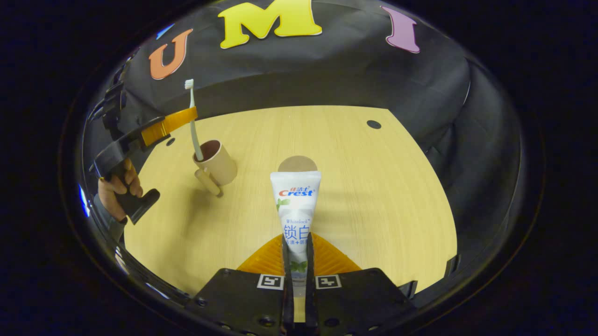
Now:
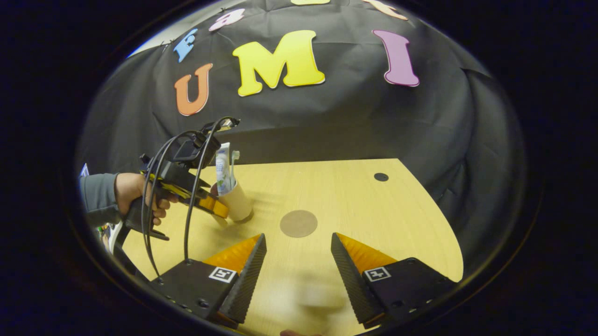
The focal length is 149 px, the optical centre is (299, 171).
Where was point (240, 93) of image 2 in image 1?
[222, 46]
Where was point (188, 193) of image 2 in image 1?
moved
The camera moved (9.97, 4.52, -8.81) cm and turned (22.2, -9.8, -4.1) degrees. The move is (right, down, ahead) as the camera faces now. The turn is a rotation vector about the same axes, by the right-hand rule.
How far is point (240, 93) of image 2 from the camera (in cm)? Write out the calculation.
In image 1: (222, 46)
Lens distortion: too large to triangulate
Depth ≈ 53.3 cm
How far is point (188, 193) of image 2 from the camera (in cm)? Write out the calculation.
In image 1: it moved, so can't triangulate
Depth ≈ 19.7 cm
